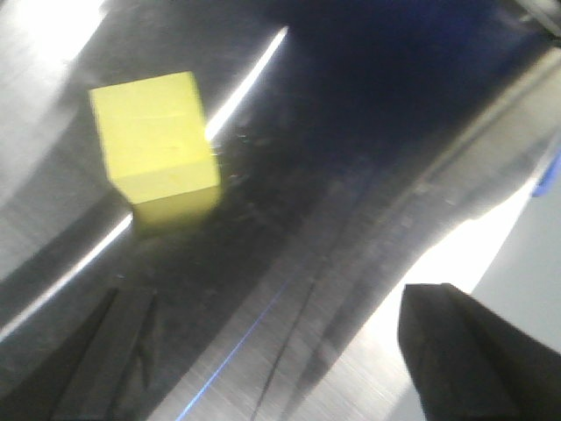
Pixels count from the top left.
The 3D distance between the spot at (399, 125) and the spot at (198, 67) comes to 169 mm.
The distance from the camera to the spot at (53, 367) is 79 mm.
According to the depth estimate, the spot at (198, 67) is 346 mm from the camera.
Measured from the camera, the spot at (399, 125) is 356 mm away.
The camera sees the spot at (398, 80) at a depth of 371 mm.
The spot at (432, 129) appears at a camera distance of 360 mm.
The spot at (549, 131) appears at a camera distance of 376 mm.
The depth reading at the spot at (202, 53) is 350 mm.
